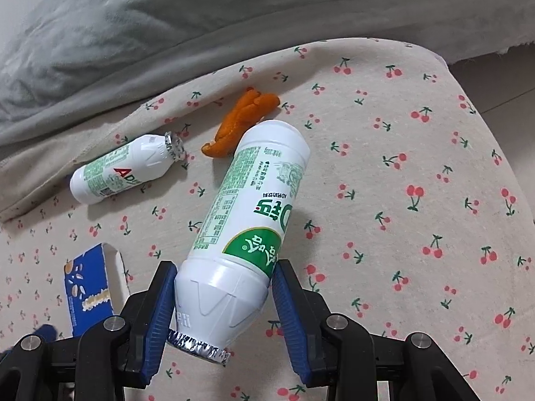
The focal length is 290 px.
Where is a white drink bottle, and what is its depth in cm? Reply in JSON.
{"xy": [252, 212], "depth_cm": 11.3}
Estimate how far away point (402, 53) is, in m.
0.19
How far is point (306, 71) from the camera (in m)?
0.21
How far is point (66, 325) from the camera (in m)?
0.23
